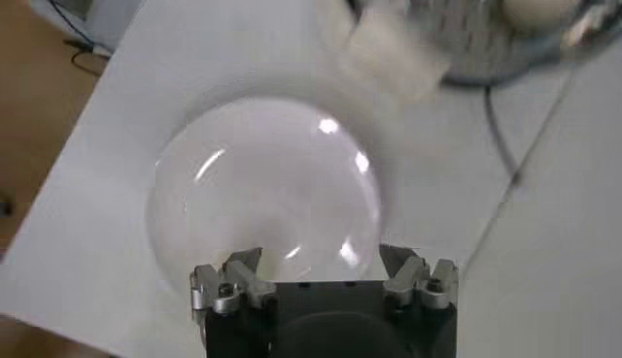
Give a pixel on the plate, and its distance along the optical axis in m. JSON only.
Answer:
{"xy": [263, 186], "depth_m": 0.447}

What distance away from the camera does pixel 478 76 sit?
32.7 centimetres

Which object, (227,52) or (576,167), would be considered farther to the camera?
(576,167)

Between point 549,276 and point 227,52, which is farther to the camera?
point 549,276

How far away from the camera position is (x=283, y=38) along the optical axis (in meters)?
0.44

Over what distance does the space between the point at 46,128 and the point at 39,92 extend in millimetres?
116

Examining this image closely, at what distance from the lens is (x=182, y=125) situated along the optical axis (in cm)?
42.3

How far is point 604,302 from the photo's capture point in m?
0.57

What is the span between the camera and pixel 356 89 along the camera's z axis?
0.46 meters

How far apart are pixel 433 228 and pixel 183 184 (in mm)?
378

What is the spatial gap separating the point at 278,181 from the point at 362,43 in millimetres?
237

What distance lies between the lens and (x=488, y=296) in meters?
0.53

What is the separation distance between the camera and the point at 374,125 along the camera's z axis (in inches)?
18.55

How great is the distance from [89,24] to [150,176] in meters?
0.71

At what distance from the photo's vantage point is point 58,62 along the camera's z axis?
103.5 centimetres

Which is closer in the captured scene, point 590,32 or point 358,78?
point 590,32

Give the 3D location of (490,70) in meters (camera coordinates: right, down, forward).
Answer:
(0.184, -0.118, 0.329)

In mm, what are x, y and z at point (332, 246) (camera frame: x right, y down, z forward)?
(29, 90, 469)
